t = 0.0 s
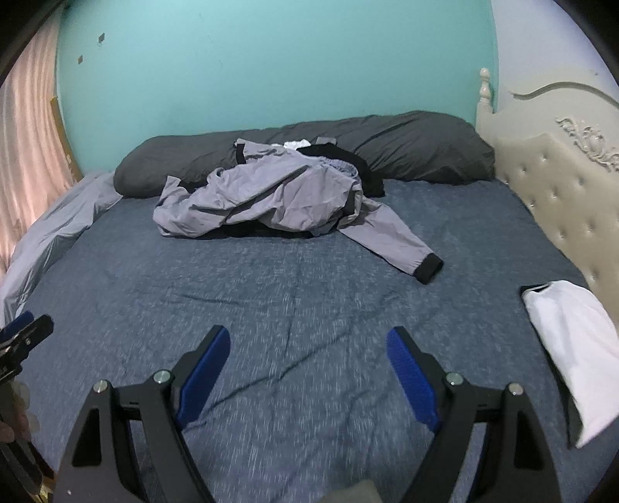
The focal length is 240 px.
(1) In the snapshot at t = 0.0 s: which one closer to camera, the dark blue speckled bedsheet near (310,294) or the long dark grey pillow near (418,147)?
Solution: dark blue speckled bedsheet
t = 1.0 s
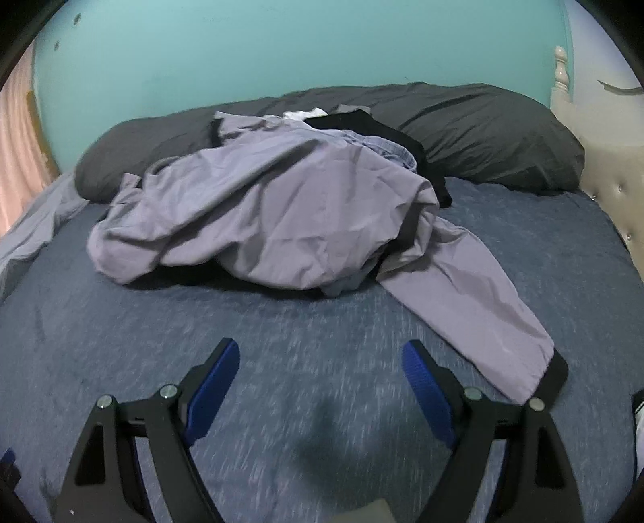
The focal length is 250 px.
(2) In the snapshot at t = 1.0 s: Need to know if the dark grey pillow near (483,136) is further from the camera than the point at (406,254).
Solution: Yes.
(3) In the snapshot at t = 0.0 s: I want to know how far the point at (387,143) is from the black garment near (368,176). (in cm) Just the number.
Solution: 16.5
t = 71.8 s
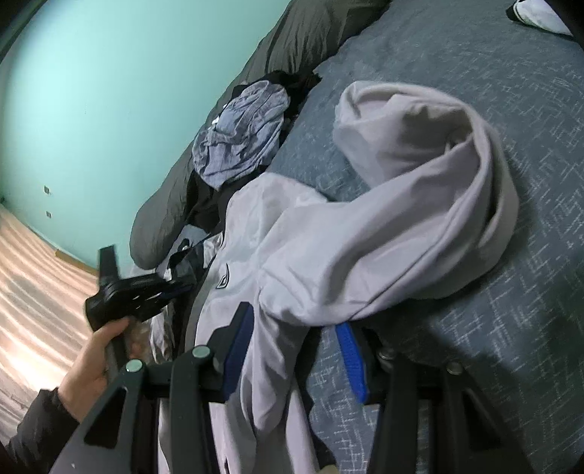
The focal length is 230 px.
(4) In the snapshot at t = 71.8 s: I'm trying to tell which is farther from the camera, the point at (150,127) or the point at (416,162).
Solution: point at (150,127)
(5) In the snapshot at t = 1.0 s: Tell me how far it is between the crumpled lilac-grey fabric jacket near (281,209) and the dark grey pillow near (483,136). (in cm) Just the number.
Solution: 58.3
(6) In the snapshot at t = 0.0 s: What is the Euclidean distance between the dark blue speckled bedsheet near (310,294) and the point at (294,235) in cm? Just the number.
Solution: 20.3
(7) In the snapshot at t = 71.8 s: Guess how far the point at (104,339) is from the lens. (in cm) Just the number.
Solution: 17.1
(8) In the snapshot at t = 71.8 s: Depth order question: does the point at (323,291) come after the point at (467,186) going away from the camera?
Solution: Yes.
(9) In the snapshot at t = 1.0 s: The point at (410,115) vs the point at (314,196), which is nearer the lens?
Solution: point at (314,196)
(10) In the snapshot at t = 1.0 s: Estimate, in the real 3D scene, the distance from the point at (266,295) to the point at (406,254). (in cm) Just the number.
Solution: 20.2
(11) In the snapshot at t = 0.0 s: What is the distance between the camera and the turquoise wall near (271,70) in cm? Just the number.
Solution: 85.2
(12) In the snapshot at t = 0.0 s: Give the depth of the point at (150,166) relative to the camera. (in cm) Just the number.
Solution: 93.0
